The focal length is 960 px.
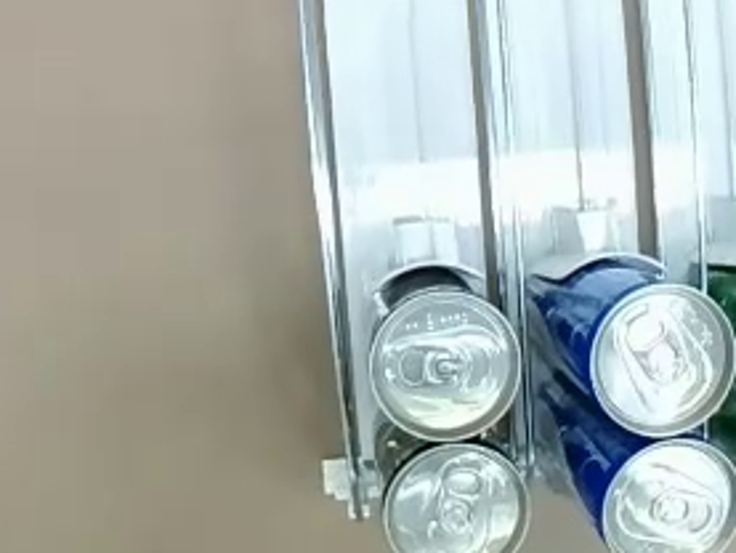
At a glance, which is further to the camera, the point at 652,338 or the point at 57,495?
the point at 57,495

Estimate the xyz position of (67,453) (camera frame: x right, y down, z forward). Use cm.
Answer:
(-14.7, 8.5, 45.1)

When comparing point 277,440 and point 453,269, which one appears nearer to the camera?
point 453,269

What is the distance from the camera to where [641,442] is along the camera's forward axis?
0.312 meters

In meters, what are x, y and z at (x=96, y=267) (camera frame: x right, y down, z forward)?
(-0.127, -0.005, 0.442)

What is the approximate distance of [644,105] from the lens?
432mm

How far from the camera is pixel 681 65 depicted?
0.431 meters

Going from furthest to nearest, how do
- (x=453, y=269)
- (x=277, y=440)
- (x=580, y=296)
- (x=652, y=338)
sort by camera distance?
(x=277, y=440)
(x=453, y=269)
(x=580, y=296)
(x=652, y=338)

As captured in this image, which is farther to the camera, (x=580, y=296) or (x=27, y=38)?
(x=27, y=38)

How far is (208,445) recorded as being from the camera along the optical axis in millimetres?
452

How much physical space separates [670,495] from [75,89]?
31.4cm

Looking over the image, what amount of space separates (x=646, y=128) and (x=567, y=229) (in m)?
0.061

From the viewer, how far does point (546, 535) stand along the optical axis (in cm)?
46.0

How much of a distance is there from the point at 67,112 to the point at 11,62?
0.038m

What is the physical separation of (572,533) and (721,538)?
0.155m

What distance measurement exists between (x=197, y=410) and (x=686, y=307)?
0.241m

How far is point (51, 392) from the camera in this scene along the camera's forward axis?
44.8 centimetres

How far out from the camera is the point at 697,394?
1.004ft

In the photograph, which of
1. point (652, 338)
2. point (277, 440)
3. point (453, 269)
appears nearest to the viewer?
point (652, 338)

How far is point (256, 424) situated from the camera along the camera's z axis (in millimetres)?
451

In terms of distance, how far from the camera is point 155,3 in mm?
429

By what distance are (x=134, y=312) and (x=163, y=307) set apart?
0.014 metres

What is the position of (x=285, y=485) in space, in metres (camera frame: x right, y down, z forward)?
(-0.040, 0.100, 0.455)
